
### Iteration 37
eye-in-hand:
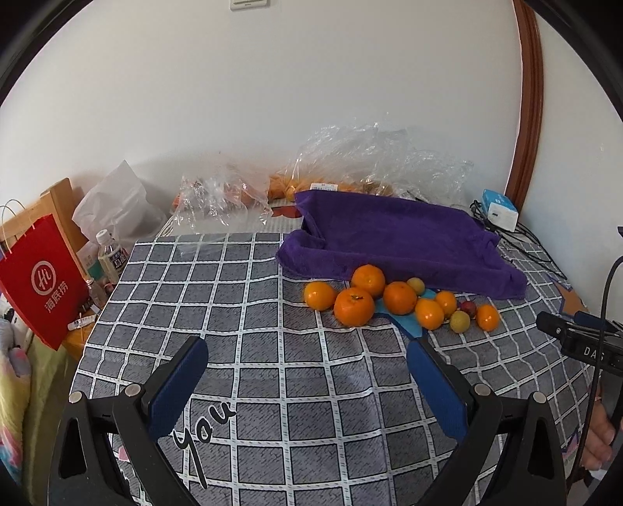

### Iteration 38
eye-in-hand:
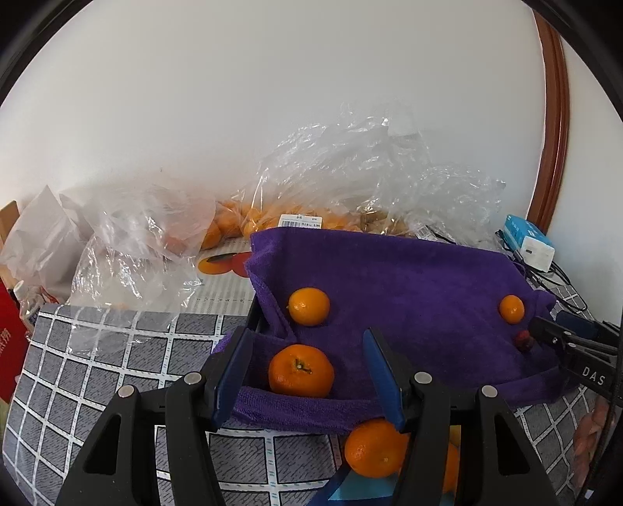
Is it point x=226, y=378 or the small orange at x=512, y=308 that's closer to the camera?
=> Point x=226, y=378 is closer.
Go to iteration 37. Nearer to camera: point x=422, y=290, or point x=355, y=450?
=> Closer: point x=355, y=450
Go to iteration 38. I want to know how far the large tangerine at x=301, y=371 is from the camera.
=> I'd say 130 mm.
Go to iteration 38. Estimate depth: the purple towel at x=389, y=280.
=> Its depth is about 257 mm.
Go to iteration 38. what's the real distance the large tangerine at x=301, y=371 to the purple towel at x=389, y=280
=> approx 166 mm
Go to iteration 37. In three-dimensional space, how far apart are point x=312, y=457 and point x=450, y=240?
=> roughly 396 mm
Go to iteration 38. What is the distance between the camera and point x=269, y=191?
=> Its depth is about 316 mm.
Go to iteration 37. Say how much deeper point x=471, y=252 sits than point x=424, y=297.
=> Just about 71 mm.
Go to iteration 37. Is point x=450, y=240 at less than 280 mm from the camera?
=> Nope.
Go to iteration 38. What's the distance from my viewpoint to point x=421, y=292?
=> Close to 241 mm.
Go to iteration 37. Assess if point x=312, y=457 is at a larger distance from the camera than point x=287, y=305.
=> Nope.
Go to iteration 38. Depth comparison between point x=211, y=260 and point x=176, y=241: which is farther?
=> Point x=211, y=260.
